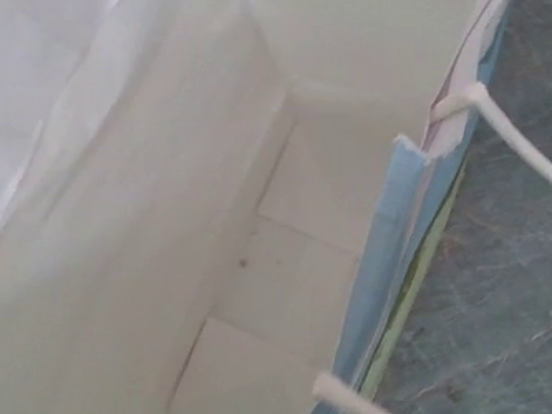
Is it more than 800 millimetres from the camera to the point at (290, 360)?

no

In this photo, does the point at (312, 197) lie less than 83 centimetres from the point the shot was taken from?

yes

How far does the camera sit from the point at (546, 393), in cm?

35.5 centimetres from the camera.

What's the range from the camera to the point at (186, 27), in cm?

Roughly 25.3 centimetres from the viewpoint.

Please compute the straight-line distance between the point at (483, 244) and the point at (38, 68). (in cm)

I'd say 27.6 centimetres.

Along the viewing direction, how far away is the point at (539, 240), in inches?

That's 14.8 inches.

